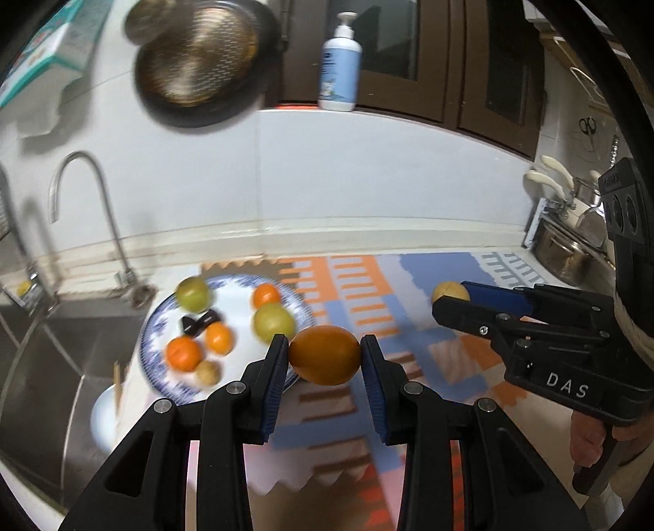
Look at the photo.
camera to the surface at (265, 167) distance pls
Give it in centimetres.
35.9
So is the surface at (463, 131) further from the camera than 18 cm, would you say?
Yes
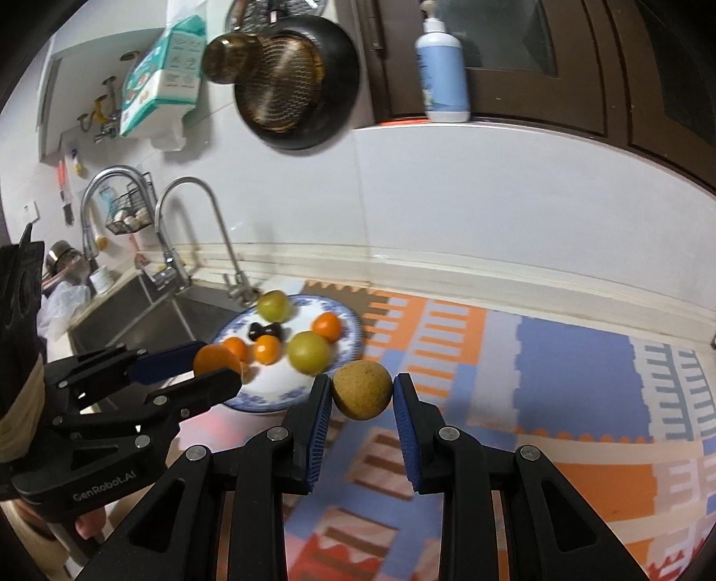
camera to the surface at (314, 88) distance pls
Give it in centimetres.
26.4
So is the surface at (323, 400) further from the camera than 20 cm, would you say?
No
